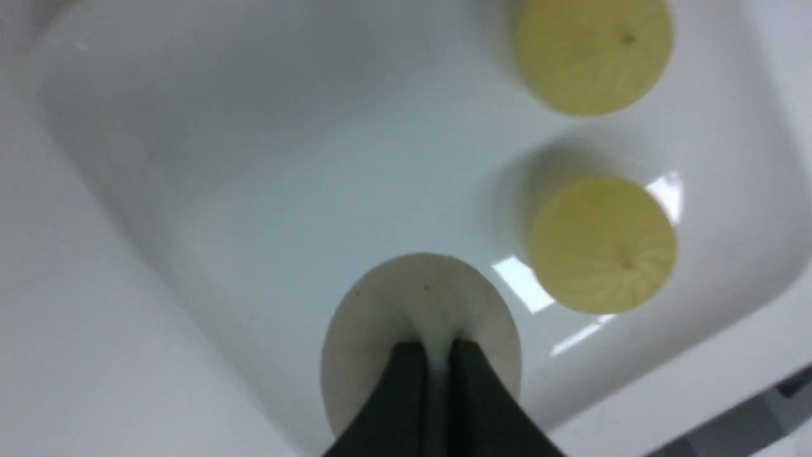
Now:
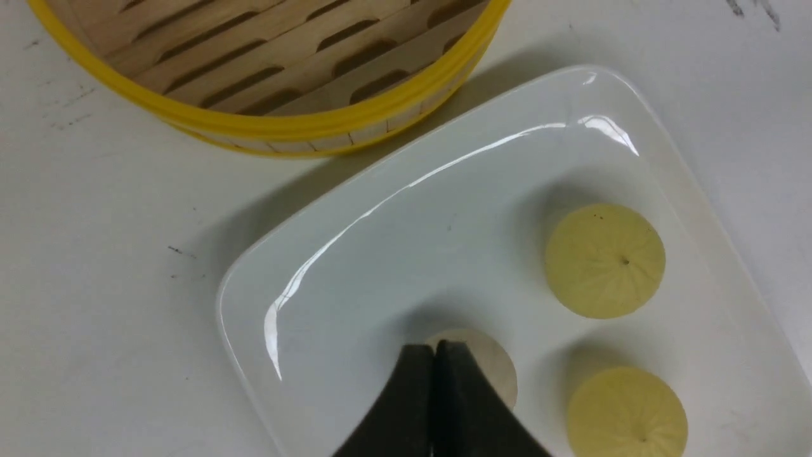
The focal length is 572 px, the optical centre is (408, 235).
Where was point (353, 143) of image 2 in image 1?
out of view
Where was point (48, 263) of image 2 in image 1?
out of view
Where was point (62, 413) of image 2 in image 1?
out of view
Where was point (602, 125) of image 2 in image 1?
out of view
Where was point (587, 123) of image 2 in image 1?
out of view
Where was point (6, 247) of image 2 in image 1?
out of view
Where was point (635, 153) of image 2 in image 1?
out of view
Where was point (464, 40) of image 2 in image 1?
out of view
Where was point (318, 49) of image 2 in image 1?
out of view
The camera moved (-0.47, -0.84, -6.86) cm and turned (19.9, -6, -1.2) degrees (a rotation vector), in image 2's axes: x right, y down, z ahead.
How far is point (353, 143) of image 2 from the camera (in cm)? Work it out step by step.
Same point in image 1: out of view, so can't triangulate
Depth by eye ≈ 27.4 cm
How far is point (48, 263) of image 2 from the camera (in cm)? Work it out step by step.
Same point in image 1: out of view, so can't triangulate
Depth by eye ≈ 28.4 cm
